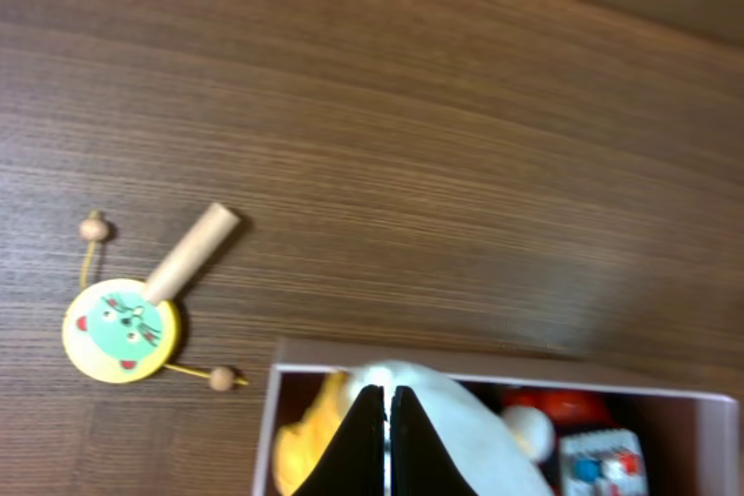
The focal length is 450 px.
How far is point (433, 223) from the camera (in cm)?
26.6
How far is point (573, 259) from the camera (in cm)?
28.5
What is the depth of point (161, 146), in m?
0.24
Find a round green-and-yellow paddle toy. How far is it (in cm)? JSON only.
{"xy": [123, 318], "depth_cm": 21.6}
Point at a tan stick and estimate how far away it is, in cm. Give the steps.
Pixel: (218, 221)
Opposite edges: (148, 301), (228, 210)
Size in pixels = √((228 − 148)² + (301 − 210)²) = 121 px
Physical size ≈ 5.9 cm
Distance = focal length × physical size ÷ size in pixels = 450 × 5.9 ÷ 121 = 21.9 cm
